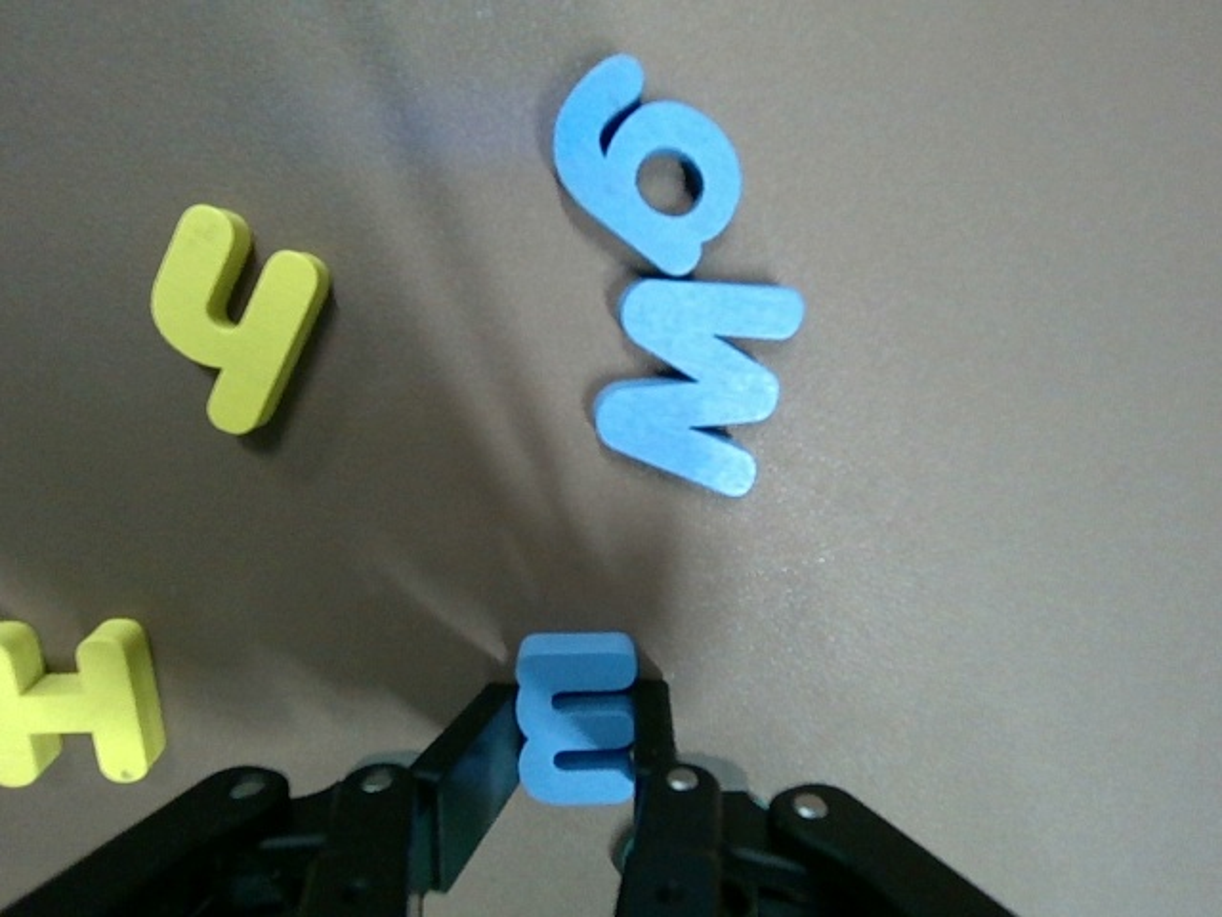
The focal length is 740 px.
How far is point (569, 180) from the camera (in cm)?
12.0
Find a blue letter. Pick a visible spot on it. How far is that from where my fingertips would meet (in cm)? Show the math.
Where the fingertips would meet: pixel (570, 746), depth: about 16.4 cm
Blue letter: pixel (655, 421), depth: about 13.2 cm
Forward = object depth - fingertip depth = 13.2 - 16.4 = -3.2 cm
Right of the fingertips: about 1.7 cm
Down from the fingertips: about -7.0 cm
Straight-line distance = sqrt(forward^2 + right^2 + down^2) = sqrt((-3.2)^2 + 1.7^2 + (-7.0)^2) = 7.9 cm
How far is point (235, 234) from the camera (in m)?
0.119
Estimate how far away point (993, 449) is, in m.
0.146
